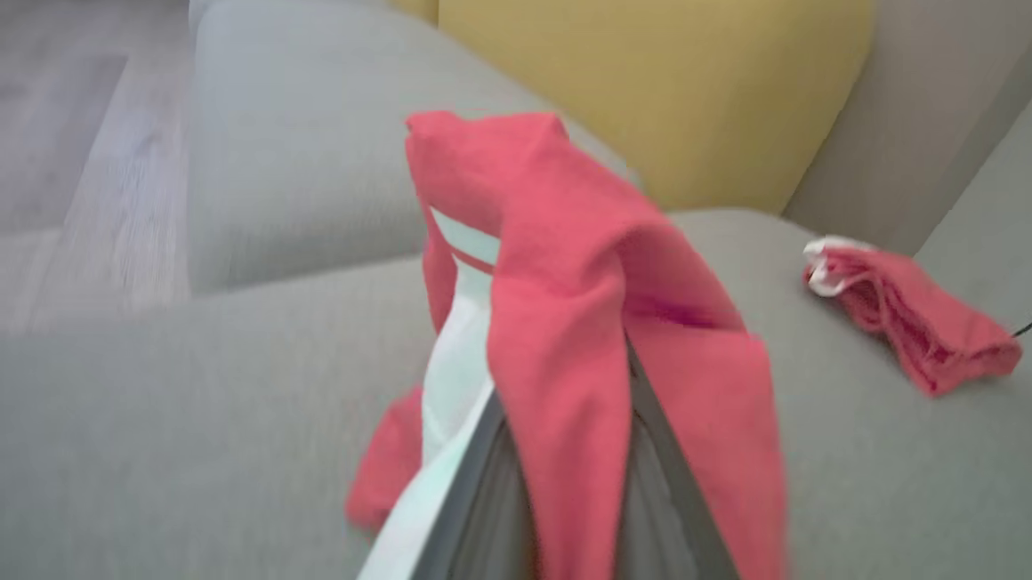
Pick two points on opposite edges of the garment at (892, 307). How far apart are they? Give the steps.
Real size ~ 16.9 cm
Edges: (808, 244), (984, 375)
Size in the image = sqrt((984 - 808)**2 + (375 - 244)**2) = 219 px
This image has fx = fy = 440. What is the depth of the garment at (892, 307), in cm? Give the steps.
Distance from the camera = focal length * real size / size in the image = 440 * 16.9 / 219 = 34.0 cm
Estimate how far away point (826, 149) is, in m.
0.774
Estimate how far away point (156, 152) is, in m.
1.023
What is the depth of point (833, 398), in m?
0.285
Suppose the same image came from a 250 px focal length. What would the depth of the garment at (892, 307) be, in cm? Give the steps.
Distance from the camera = focal length * real size / size in the image = 250 * 16.9 / 219 = 19.3 cm
